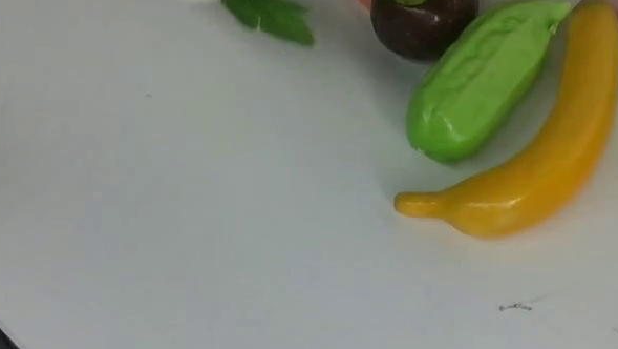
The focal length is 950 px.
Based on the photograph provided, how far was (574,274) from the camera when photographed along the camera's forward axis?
0.48 m

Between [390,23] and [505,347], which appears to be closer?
[505,347]

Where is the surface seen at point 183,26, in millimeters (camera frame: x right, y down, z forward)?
(-78, -93, 612)

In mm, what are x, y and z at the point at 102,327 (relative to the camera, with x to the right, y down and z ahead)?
(-105, 78, 499)

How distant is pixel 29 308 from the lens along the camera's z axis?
512 mm

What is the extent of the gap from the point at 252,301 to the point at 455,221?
0.11 metres

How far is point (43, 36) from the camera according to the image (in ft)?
2.04

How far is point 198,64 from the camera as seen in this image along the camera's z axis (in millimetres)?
592

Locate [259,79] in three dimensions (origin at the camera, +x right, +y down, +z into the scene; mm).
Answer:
(-29, -57, 579)

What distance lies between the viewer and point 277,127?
0.56 meters

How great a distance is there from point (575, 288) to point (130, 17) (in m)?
0.33

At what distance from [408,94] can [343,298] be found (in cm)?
13.7

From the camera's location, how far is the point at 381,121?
1.803ft

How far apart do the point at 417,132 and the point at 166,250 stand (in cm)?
14.8

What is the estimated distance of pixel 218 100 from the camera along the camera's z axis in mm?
574

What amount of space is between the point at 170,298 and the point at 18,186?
0.12 meters

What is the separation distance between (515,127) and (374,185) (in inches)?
3.44

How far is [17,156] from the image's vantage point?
1.868ft

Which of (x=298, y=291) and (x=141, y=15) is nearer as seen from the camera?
(x=298, y=291)

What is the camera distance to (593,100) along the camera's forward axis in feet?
1.63

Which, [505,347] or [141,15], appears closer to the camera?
[505,347]
